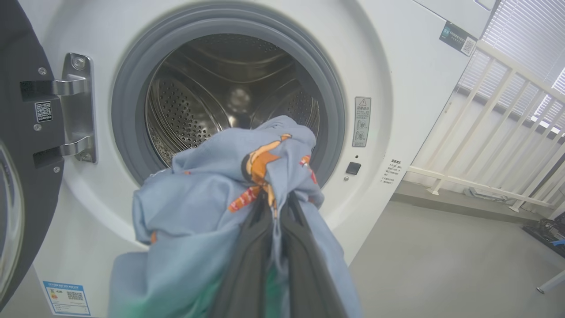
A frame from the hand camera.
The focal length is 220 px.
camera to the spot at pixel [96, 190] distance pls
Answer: 30.7 cm
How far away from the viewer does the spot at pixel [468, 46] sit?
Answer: 29.2 cm
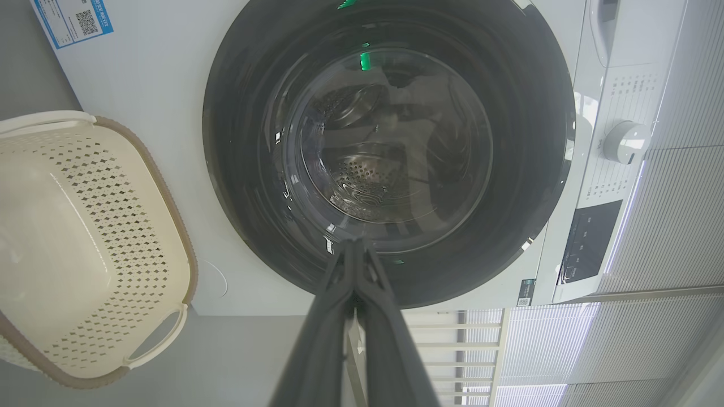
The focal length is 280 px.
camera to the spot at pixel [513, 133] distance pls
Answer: 33.3 cm
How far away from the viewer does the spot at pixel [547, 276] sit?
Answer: 44.8 cm
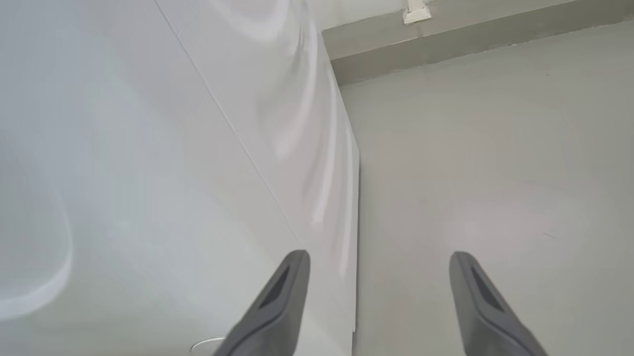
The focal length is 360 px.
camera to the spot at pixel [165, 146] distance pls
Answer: 19.2 cm
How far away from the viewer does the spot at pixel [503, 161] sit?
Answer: 55.7 cm
